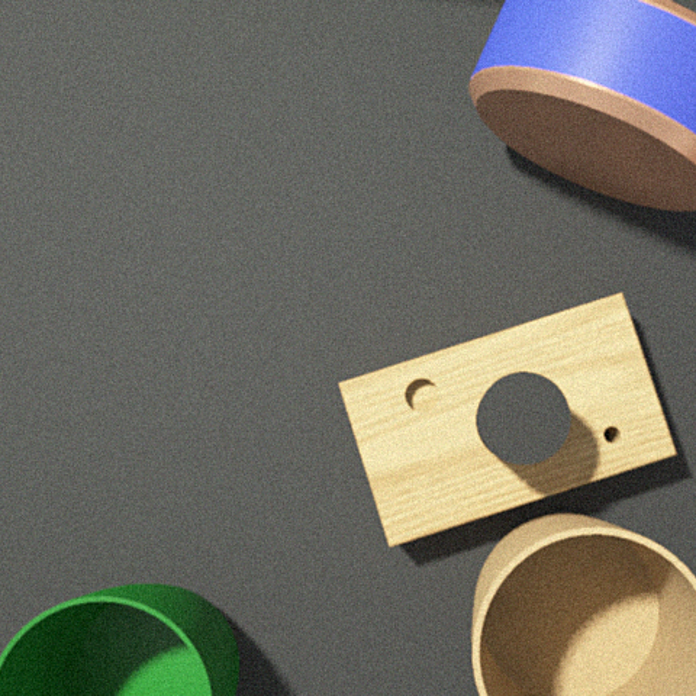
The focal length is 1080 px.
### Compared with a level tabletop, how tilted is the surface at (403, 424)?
0°

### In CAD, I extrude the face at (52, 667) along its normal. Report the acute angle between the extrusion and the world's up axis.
84°

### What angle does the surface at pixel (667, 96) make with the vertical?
73°

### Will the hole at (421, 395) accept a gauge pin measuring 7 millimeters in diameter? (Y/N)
Y

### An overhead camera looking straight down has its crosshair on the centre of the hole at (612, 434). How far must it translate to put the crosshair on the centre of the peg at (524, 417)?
29 millimeters

